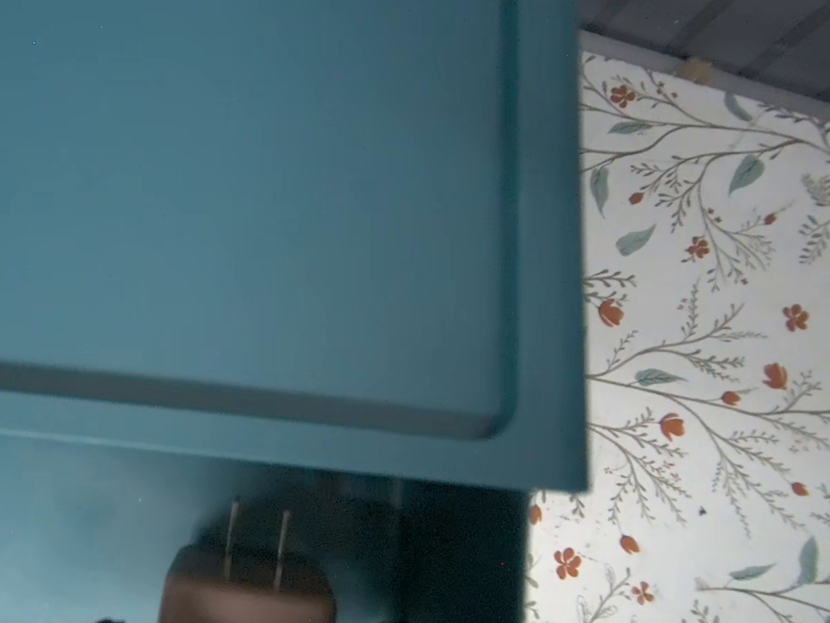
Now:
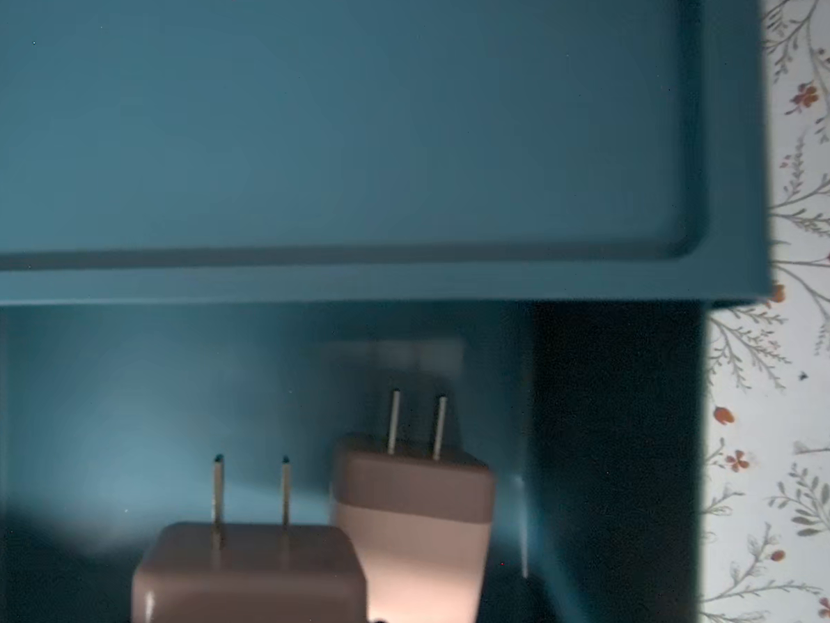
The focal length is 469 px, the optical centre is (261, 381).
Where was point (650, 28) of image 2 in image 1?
[479, 183]
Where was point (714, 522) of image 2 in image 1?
out of view
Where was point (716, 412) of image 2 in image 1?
[622, 540]
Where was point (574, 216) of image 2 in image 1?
[391, 369]
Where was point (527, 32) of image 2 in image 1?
[355, 168]
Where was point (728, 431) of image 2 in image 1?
[634, 561]
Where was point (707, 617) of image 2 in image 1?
out of view
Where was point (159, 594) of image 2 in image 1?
moved
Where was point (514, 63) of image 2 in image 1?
[339, 197]
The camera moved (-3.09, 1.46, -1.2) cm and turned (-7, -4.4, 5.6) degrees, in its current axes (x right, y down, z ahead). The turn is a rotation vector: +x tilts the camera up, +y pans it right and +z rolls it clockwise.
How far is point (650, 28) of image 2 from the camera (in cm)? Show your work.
Match in image 1: (479, 183)
Lens distortion: small, but non-square pixels can throw off triangulation
Depth ≈ 8.4 cm
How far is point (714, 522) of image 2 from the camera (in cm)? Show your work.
Match in image 1: out of view, so can't triangulate
Depth ≈ 27.7 cm
